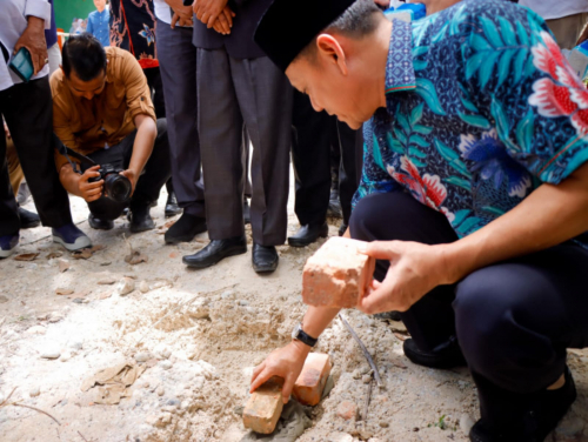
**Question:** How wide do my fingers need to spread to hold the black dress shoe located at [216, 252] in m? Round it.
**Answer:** The black dress shoe located at [216, 252] has a width of 0.1 m.

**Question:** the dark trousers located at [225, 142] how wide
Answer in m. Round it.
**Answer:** The span of the dark trousers located at [225, 142] from edge to edge is 0.4 m.

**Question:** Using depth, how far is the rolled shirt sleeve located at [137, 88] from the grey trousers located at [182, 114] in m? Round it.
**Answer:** The distance separating the rolled shirt sleeve located at [137, 88] and the grey trousers located at [182, 114] is roughly 0.4 m.

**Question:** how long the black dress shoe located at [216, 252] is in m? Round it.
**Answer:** End to end, the black dress shoe located at [216, 252] spans about 0.3 m.

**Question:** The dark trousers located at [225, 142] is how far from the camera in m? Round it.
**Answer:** The z-distance from the camera to the dark trousers located at [225, 142] is 3.0 m.

